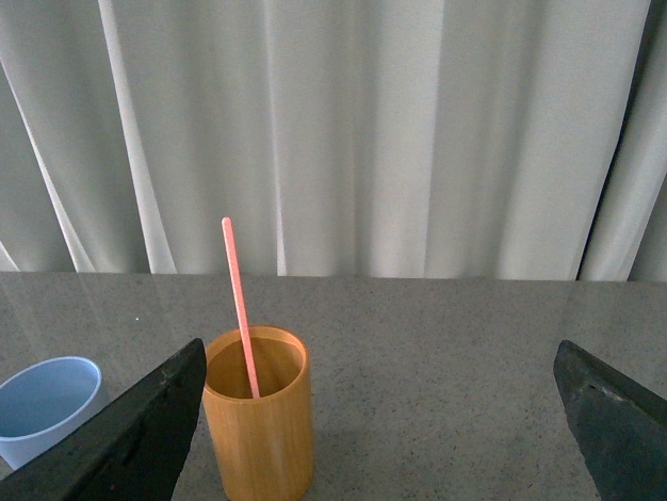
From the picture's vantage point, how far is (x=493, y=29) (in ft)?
1.590

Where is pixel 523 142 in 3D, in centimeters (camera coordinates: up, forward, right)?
(14.1, 54.9, 24.7)

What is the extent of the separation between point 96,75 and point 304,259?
14.65 inches

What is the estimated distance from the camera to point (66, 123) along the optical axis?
556 millimetres

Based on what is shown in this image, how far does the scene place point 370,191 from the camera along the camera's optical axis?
60.2 centimetres

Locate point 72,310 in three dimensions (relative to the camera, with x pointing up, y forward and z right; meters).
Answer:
(-0.084, 0.589, -0.363)

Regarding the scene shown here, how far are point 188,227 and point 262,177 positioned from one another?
0.437 ft

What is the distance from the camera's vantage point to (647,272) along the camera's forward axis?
2.080 ft

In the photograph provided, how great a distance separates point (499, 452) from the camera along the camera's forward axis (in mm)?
381

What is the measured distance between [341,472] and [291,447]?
8.6 cm

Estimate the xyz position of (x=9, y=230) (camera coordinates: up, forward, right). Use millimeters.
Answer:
(30, 648, -497)

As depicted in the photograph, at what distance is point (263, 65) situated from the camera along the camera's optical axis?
51.6 centimetres

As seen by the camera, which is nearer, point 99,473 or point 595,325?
point 99,473

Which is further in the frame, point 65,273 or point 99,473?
point 65,273

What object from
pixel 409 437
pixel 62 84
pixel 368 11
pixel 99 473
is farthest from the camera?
pixel 62 84

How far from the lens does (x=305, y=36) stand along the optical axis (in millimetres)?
488

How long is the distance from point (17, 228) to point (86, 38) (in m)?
0.314

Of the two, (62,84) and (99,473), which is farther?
(62,84)

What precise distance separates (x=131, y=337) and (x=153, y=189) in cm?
20.0

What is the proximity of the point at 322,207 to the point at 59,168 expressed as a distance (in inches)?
14.24

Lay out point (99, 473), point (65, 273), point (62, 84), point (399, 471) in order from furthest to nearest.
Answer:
point (65, 273), point (62, 84), point (399, 471), point (99, 473)

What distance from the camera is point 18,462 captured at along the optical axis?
29.5cm

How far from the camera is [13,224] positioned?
0.646 m
